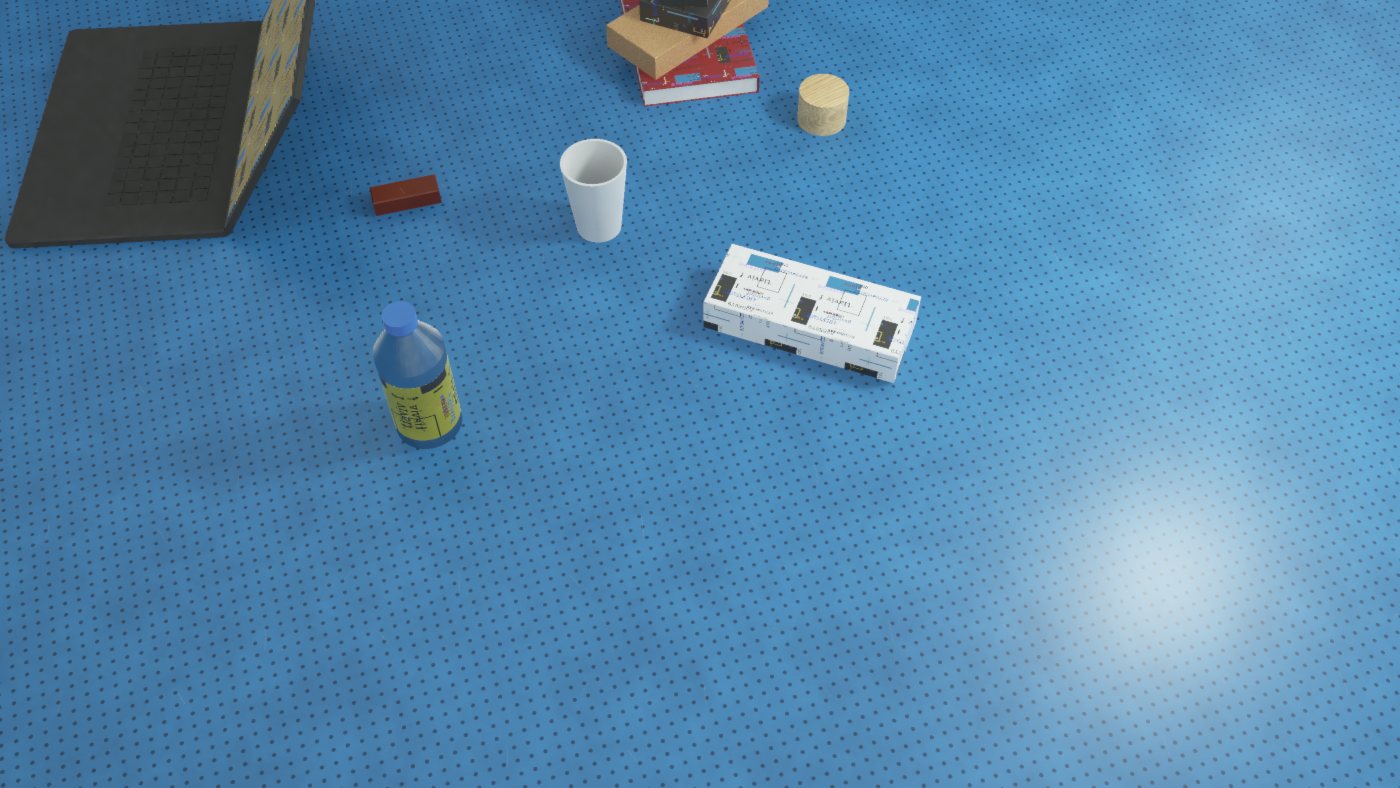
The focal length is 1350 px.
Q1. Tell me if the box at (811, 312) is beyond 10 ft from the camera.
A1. No

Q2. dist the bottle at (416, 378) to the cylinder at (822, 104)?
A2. The segment joining the bottle at (416, 378) and the cylinder at (822, 104) has a length of 2.0 ft.

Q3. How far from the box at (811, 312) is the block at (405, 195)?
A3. As the crow flies, the block at (405, 195) to the box at (811, 312) is 1.6 ft.

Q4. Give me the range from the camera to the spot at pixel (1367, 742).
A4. The spot at pixel (1367, 742) has a depth from the camera of 3.7 ft.

